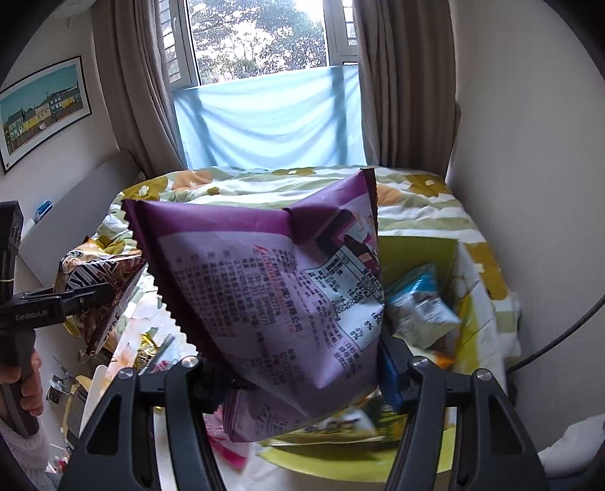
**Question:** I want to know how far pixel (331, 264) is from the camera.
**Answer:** Depth: 104 mm.

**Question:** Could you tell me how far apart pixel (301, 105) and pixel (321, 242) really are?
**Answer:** Looks like 1501 mm.

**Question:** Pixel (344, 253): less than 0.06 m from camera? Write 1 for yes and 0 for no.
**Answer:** 0

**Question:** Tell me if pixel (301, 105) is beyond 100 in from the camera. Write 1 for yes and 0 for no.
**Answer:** 0

